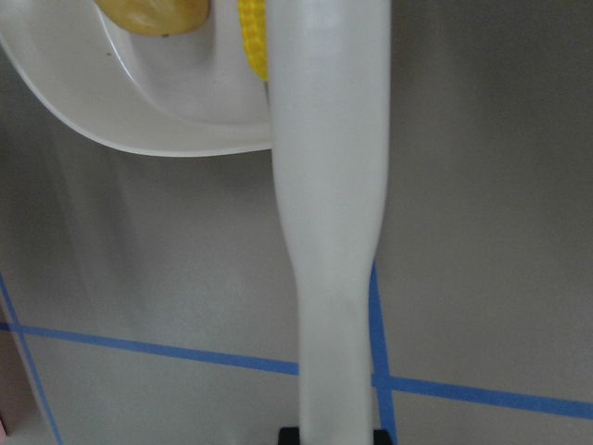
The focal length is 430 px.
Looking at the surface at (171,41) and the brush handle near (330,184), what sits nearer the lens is the brush handle near (330,184).
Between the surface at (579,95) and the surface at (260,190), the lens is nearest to the surface at (579,95).
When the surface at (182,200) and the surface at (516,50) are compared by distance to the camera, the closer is the surface at (516,50).
